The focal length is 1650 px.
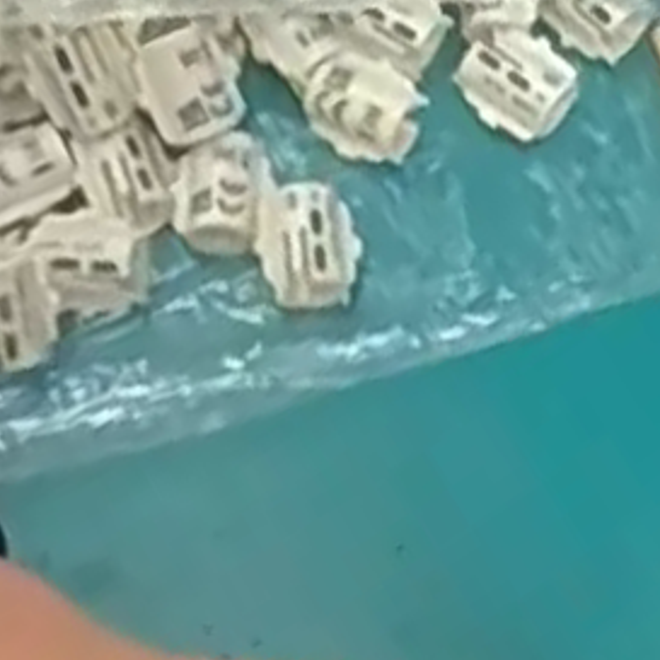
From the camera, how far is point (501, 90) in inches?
13.11

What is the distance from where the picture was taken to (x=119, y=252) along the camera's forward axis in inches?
12.70

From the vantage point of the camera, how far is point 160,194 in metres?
0.33

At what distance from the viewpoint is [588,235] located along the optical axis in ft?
1.09

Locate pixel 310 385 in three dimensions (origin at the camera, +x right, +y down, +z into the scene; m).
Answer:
(-0.004, 0.011, 0.319)

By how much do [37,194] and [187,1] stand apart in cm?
4.8

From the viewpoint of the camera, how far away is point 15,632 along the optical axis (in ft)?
0.79

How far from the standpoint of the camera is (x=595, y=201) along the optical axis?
0.33 m

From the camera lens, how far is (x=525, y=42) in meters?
0.34

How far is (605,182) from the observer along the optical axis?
1.095 ft

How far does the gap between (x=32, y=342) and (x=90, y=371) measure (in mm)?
14

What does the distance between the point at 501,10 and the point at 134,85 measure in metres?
0.07

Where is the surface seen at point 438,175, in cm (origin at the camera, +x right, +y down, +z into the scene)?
(2.2, -3.2, 33.7)

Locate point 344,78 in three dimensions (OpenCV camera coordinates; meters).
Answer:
(0.003, -0.050, 0.333)

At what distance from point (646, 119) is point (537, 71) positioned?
0.085ft

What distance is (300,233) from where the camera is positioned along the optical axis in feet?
1.06

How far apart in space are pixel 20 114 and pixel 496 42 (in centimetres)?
9.6

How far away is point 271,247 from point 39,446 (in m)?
0.06
